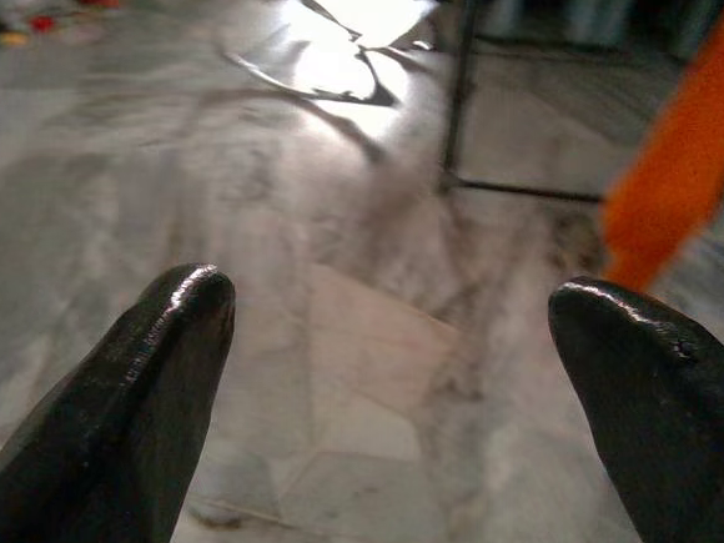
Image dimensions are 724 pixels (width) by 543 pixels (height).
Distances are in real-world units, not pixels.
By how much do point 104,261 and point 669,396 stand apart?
112.7 centimetres

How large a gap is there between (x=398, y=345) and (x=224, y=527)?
401 mm

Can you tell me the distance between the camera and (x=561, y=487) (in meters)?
0.771

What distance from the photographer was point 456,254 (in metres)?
1.062

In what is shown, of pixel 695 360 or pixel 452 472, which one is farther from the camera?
pixel 452 472

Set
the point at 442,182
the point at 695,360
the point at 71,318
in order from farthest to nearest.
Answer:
1. the point at 442,182
2. the point at 71,318
3. the point at 695,360

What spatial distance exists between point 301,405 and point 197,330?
2.614 ft

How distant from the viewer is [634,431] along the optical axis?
75 millimetres

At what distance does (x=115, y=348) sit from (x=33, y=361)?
995 millimetres

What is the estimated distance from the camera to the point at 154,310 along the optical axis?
0.077 m

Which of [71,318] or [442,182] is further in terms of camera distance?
[442,182]

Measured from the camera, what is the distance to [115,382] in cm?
6.2

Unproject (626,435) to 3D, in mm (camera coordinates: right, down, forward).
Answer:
(40, 25, 77)

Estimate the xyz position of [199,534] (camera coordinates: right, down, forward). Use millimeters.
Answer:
(-232, 375, 720)

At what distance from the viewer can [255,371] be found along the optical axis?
88.2cm

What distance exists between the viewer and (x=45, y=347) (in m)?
0.906

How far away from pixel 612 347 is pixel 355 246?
99.4cm

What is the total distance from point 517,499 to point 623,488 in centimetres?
77.1

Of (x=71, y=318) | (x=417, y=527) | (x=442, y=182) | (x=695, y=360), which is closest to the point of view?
(x=695, y=360)

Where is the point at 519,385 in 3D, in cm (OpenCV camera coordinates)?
(27.1, 19.5, 87.3)

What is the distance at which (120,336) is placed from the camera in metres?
0.072

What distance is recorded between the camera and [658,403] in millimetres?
70

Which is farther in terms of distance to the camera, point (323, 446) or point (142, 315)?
point (323, 446)
